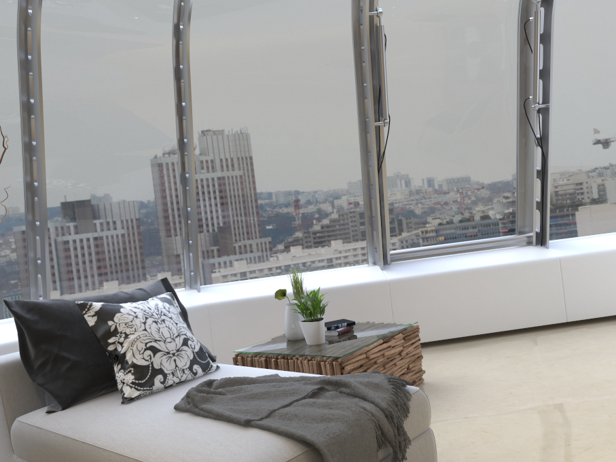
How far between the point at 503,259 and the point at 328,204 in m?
1.63

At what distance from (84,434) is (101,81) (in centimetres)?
292

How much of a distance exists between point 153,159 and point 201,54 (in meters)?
0.96

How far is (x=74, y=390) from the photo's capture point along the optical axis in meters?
2.99

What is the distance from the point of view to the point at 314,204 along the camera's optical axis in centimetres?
544

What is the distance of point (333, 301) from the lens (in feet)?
16.8

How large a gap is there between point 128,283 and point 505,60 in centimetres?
381

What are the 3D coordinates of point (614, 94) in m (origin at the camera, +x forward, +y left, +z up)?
(5.45, -2.81, 1.24)

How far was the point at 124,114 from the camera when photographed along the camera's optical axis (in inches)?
189

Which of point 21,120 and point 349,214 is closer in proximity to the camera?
point 21,120

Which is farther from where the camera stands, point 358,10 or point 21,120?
point 358,10

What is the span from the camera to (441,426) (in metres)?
3.33

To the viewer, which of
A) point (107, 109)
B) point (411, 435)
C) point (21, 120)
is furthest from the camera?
point (107, 109)

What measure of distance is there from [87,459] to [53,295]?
2.60 m

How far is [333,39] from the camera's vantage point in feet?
16.6

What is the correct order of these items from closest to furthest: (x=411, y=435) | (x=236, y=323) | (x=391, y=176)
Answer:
(x=411, y=435), (x=236, y=323), (x=391, y=176)

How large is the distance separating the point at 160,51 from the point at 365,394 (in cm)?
348

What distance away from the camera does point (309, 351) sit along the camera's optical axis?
12.1 feet

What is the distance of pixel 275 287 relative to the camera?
521 centimetres

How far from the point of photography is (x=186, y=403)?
2.63 m

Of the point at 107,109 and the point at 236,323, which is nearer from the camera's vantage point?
the point at 107,109

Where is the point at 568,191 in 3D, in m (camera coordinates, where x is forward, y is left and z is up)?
(5.68, -2.48, 0.38)

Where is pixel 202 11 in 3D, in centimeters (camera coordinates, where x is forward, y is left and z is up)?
(479, 84, 175)
